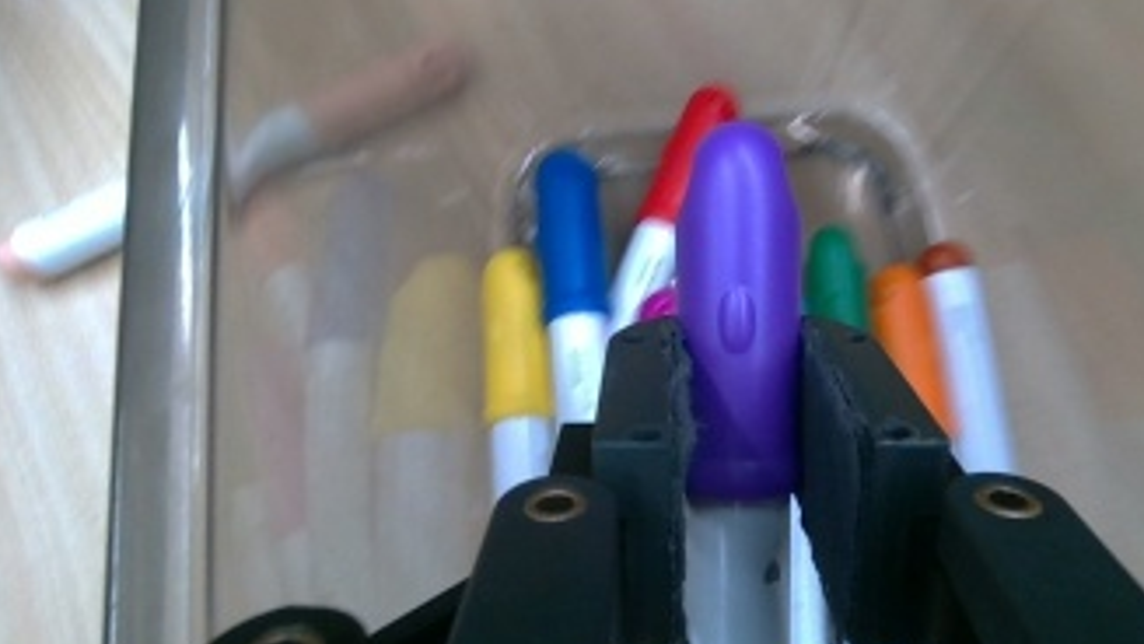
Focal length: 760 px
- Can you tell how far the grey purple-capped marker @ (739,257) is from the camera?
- 98 mm or so.
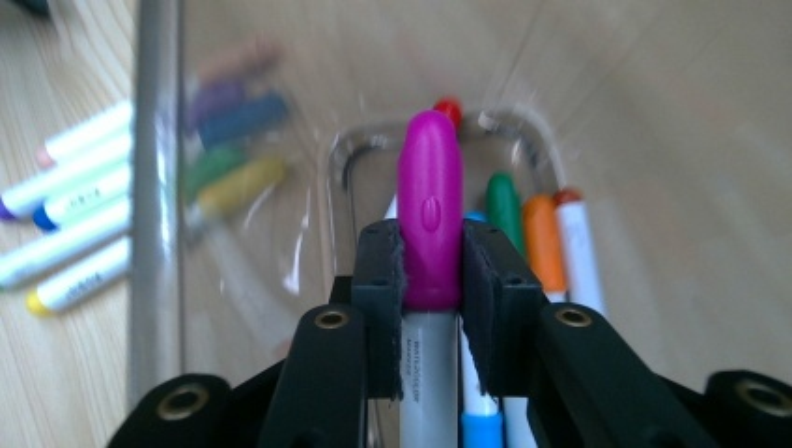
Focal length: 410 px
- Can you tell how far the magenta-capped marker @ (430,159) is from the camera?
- 111 mm or so.
